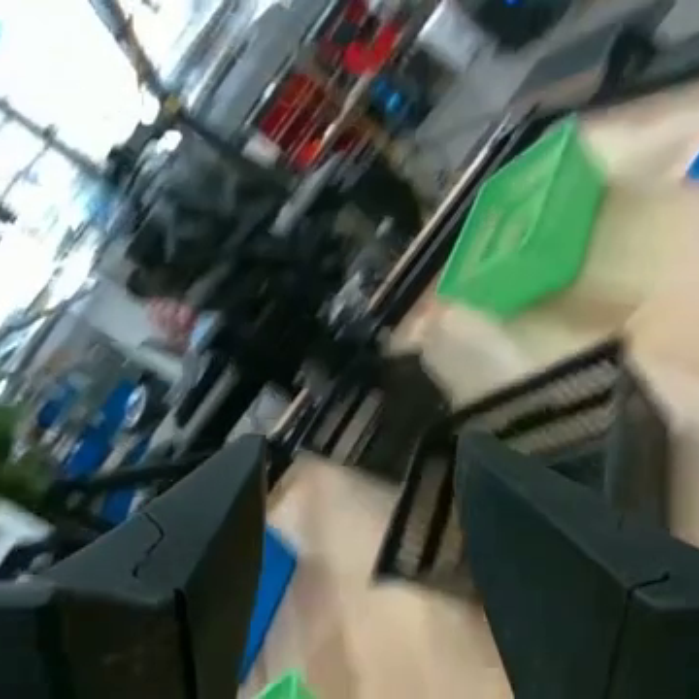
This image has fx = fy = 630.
If someone blew on the black basket at [575, 416] from the side facing away from the middle of the photo, which way would it drift in the image, right or left?
(A) left
(B) right
Answer: (A) left
Would shoving the green basket at [519, 253] leftward bring it closer to the middle of the picture?
(A) no
(B) yes
Answer: (B) yes
